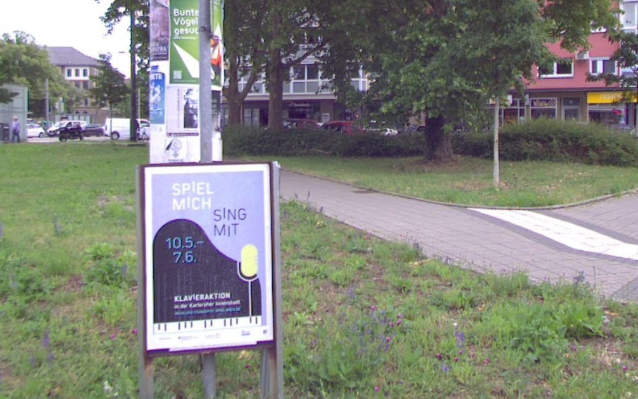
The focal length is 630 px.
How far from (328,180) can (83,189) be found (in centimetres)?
597

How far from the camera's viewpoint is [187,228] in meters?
8.48

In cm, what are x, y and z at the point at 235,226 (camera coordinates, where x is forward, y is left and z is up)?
(885, 117, -35)

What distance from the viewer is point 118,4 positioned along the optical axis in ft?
91.9

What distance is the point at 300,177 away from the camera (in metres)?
17.3

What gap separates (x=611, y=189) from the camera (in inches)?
521

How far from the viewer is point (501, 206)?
10.9 m

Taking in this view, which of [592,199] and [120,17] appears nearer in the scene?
[592,199]

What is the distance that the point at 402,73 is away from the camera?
16887 mm

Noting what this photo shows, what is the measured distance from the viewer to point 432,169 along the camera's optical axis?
19.7 m

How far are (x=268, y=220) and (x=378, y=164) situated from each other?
12.1 m

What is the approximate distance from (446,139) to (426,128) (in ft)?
2.46

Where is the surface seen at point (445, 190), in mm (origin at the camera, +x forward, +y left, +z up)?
(12506, -2512, 174)

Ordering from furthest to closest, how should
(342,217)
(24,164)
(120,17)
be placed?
(120,17)
(24,164)
(342,217)

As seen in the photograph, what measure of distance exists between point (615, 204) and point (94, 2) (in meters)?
22.0

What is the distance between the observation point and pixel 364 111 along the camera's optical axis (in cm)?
1994

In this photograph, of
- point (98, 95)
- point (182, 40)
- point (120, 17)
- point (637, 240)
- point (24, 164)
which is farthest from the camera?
point (98, 95)

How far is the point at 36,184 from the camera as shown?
628 inches

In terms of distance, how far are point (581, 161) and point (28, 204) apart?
57.9 ft

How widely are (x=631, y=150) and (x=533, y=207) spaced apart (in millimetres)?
13541

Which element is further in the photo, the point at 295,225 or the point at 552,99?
the point at 552,99

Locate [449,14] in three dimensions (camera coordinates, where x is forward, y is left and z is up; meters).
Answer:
(17.09, -3.63, 4.93)

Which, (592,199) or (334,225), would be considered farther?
(592,199)
